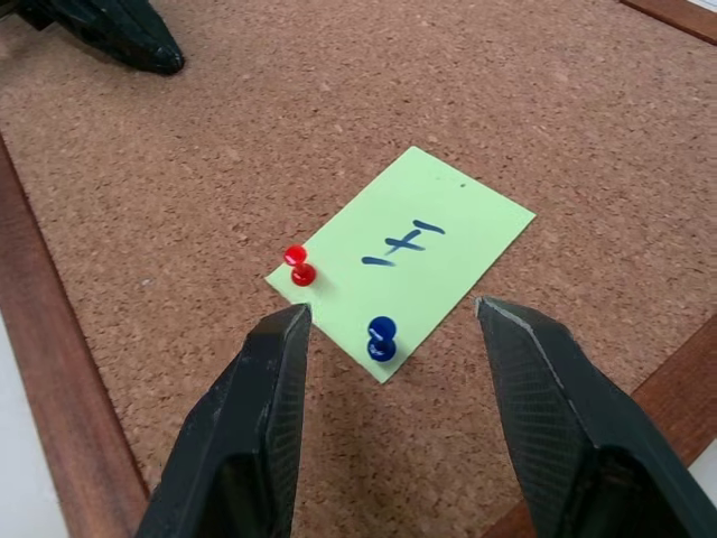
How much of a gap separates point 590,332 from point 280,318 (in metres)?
0.086

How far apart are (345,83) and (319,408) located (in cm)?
13.2

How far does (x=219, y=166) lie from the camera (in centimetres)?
16.2

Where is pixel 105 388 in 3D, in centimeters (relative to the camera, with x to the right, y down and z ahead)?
(-6.8, 3.3, 12.1)

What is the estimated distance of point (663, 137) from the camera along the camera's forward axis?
0.159 metres

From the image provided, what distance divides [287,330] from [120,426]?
0.198 feet

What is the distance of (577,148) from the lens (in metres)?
0.158

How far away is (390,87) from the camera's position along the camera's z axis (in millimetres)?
180

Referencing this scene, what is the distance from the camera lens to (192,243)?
145mm

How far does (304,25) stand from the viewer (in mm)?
206

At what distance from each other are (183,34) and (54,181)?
3.80 inches

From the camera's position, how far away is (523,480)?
0.091m

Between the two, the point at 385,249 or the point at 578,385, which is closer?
the point at 578,385

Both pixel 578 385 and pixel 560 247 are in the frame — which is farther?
pixel 560 247

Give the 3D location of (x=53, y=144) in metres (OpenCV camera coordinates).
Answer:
(-0.119, -0.050, 0.173)

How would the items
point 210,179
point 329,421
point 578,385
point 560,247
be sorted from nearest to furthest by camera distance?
point 578,385
point 329,421
point 560,247
point 210,179

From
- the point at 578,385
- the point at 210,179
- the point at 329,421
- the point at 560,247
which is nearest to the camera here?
the point at 578,385

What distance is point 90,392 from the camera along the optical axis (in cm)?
12.1

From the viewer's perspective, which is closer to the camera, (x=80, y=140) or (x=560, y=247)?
(x=560, y=247)

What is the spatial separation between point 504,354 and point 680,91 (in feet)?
0.483

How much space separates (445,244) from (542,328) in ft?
0.201

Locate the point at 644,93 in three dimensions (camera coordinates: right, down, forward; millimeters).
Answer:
(114, -69, 171)

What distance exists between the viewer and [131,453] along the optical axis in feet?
0.371
